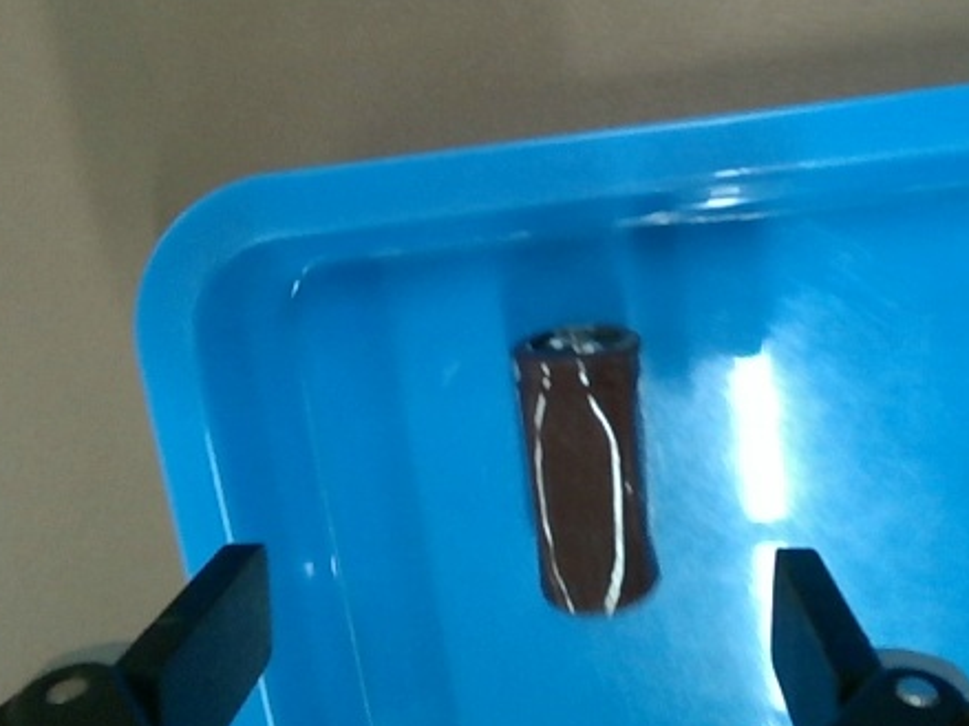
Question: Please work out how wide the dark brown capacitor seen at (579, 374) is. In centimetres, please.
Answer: Looks like 2.5 cm.

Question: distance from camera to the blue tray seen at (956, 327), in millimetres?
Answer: The depth is 208 mm.

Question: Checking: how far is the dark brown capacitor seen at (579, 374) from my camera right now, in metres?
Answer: Approximately 0.188 m.

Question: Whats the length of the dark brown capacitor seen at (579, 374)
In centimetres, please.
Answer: My estimate is 6.6 cm.

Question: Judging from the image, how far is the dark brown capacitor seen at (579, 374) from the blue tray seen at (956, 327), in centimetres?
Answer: Around 9.5 cm, point to point.

